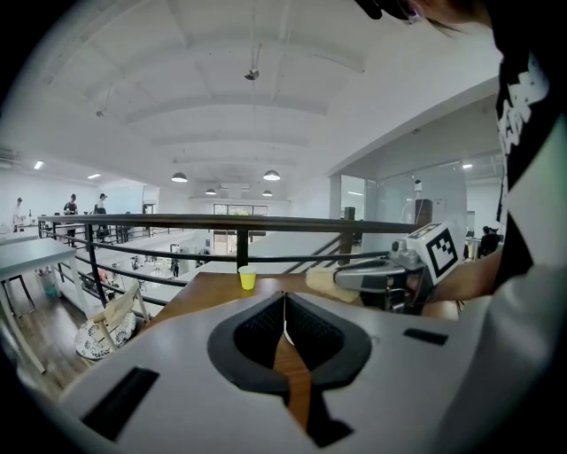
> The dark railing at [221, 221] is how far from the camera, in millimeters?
658 millimeters
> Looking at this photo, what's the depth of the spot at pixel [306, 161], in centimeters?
426.2 centimeters
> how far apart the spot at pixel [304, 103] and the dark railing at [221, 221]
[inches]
133.3 inches
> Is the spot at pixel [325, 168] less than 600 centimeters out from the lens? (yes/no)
yes
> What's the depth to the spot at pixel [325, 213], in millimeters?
3397 millimeters
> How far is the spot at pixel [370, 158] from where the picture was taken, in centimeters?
253.9 centimeters
